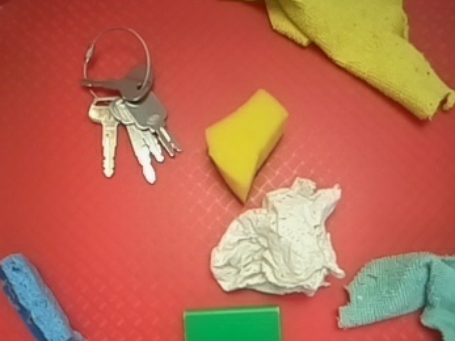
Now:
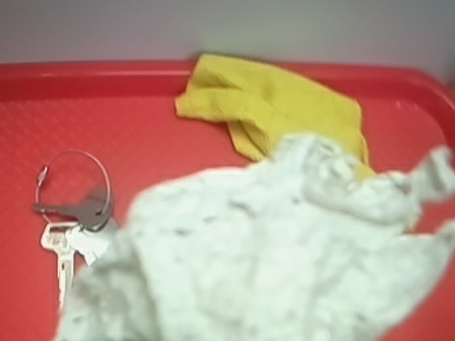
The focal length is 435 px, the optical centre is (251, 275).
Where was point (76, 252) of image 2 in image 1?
[120, 123]
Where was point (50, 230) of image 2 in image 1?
[96, 103]
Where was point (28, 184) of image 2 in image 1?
[77, 63]
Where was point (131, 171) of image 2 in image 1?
[172, 49]
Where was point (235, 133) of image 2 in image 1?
[272, 10]
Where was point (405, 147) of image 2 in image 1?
[451, 26]
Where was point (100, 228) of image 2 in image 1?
[140, 101]
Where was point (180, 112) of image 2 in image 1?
out of view
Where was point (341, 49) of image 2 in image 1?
out of view
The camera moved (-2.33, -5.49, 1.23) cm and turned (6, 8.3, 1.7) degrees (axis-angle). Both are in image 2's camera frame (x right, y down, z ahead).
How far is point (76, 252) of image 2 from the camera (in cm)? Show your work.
Match in image 1: (120, 123)
Lens distortion: small
With the camera's turn undone = (120, 123) rotated by (-6, -8.3, -1.7) degrees = (49, 170)
Shift in y = 170 - 252 = -82 px
Pixels from centre = 170 - 275 = -105 px
Depth = (focal length × move down - pixels from centre × move ahead) / shift = (435 × (-5.49) - (-105) × 1.23) / (-82) = (-2388.15 - (-129.15)) / (-82) = -2259 / (-82) = 27.5 cm
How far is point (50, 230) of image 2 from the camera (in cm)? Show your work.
Match in image 1: (96, 103)
Lens distortion: small
With the camera's turn undone = (96, 103) rotated by (-6, -8.3, -1.7) degrees = (23, 150)
Shift in y = 150 - 230 = -80 px
Pixels from centre = 150 - 275 = -125 px
Depth = (focal length × move down - pixels from centre × move ahead) / shift = (435 × (-5.49) - (-125) × 1.23) / (-80) = (-2388.15 - (-153.75)) / (-80) = -2234.4 / (-80) = 27.9 cm
